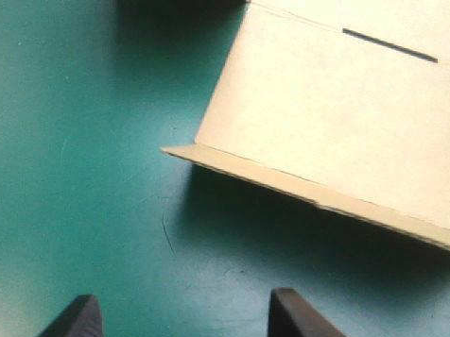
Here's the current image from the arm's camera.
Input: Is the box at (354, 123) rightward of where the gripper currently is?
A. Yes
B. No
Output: A.
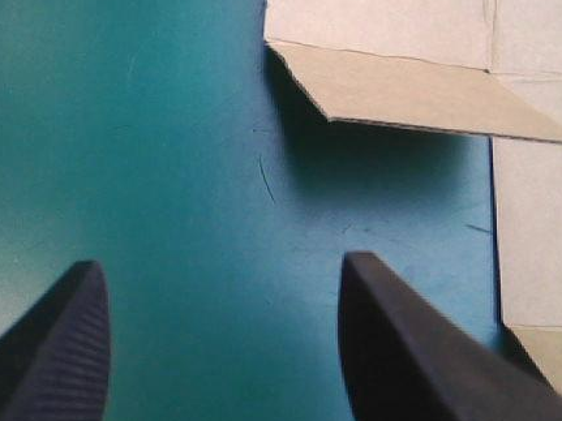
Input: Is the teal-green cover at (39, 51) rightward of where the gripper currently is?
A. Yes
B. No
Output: B.
